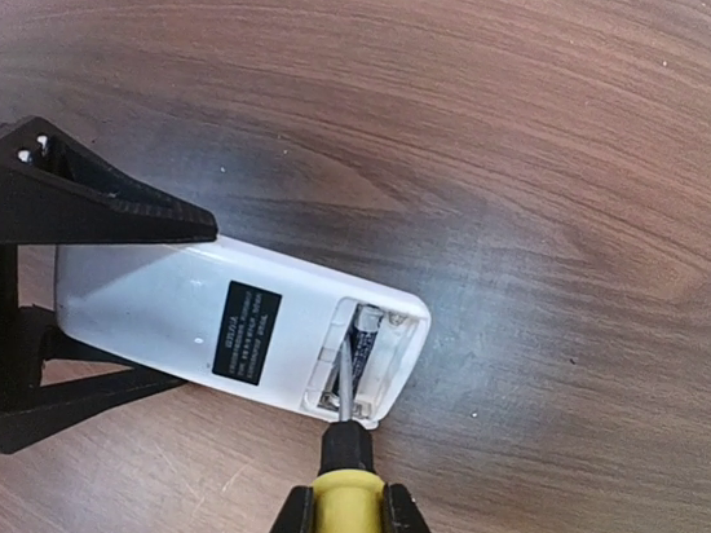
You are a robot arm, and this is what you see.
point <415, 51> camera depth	20.6 centimetres
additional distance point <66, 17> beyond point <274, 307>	11.6 centimetres
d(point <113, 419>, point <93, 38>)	24.9 centimetres
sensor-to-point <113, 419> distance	17.7 centimetres
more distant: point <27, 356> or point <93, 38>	point <93, 38>
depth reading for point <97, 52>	23.4 centimetres
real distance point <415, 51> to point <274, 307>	15.3 centimetres
